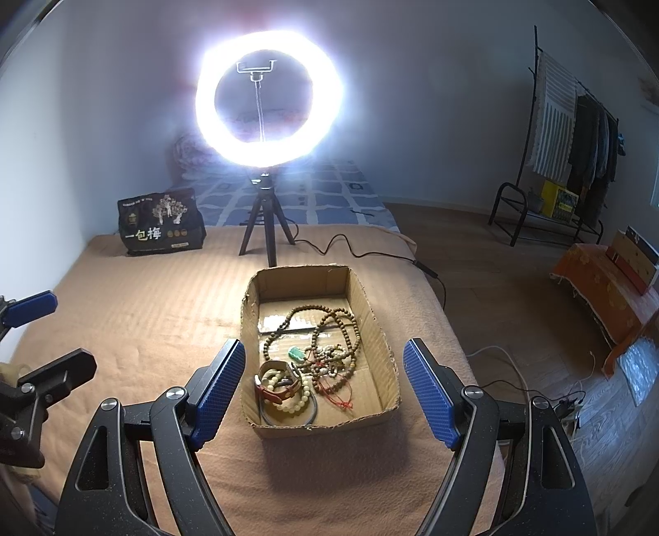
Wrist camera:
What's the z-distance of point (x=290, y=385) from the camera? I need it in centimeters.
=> Around 30.7 centimeters.
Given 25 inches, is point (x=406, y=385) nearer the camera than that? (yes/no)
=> Yes
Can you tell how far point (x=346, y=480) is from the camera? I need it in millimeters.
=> It's 213 millimeters away.
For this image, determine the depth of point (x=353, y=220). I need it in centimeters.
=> About 75.6 centimeters.
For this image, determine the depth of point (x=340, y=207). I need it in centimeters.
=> Approximately 83.6 centimeters.
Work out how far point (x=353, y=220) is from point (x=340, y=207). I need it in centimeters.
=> Close to 10.7 centimeters.
